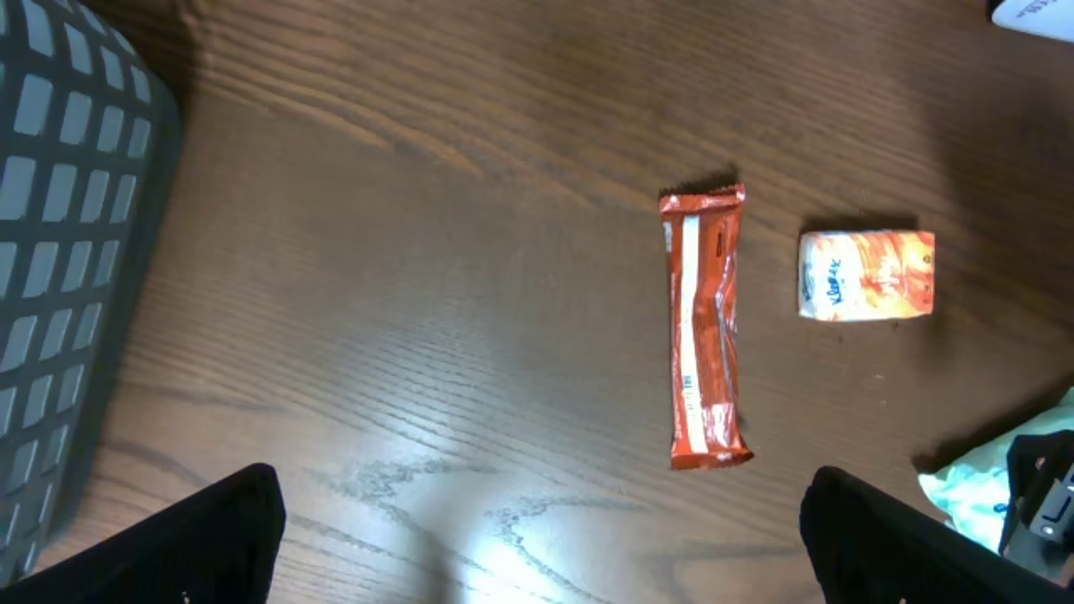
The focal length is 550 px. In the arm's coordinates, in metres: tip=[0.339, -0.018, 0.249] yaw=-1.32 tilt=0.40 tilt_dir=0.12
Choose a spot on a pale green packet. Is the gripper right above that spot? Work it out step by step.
Pale green packet: pixel (967, 489)
Where the gripper would land: (518, 329)
Gap right in the picture ≈ 0.302 m
Gap up in the picture ≈ -0.106 m
Picture right, in the arm's axes = (cos(yaw), sin(yaw)) = (cos(-1.32), sin(-1.32)) = (0.248, -0.969)
Picture up, in the arm's axes = (-sin(yaw), cos(yaw)) = (0.969, 0.248)
Move = gap right · picture right + gap up · picture up = 0.302 · (0.248, -0.969) + (-0.106) · (0.969, 0.248) = (-0.028, -0.319) m
Target = tip + move = (0.339, -0.018) + (-0.028, -0.319) = (0.311, -0.337) m
Length of the move = √((-0.028)² + (-0.319)²) = 0.320 m
Lined up (within 0.02 m)? 0.320 ≥ 0.02, so no
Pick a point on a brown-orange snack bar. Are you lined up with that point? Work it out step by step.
Brown-orange snack bar: pixel (702, 217)
Where the gripper would land: (518, 329)
Gap right in the picture ≈ 0.115 m
Gap up in the picture ≈ 0.073 m
Picture right, in the arm's axes = (cos(yaw), sin(yaw)) = (cos(-1.32), sin(-1.32)) = (0.248, -0.969)
Picture up, in the arm's axes = (-sin(yaw), cos(yaw)) = (0.969, 0.248)
Move = gap right · picture right + gap up · picture up = 0.115 · (0.248, -0.969) + 0.073 · (0.969, 0.248) = (0.099, -0.093) m
Target = tip + move = (0.339, -0.018) + (0.099, -0.093) = (0.438, -0.111) m
Length of the move = √(0.099² + (-0.093)²) = 0.136 m
Lined up (within 0.02 m)? 0.136 ≥ 0.02, so no
